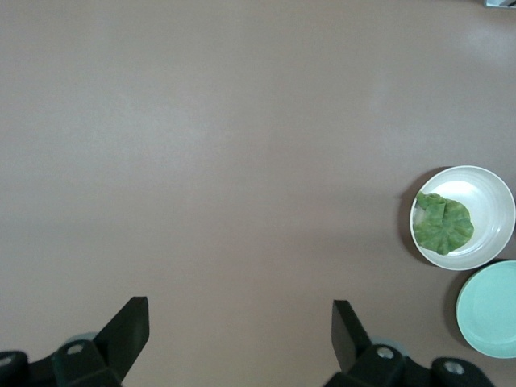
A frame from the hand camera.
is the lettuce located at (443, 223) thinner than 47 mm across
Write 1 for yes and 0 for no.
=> 0
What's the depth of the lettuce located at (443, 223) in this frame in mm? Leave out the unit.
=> 584
